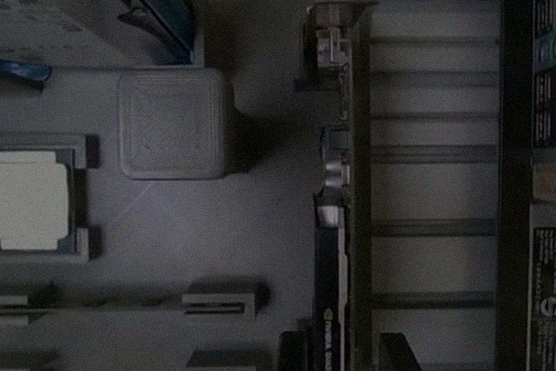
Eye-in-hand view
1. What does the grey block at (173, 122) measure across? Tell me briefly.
Best guess: 0.029 m.
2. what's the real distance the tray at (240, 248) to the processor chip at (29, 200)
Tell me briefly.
They're about 0.107 m apart.
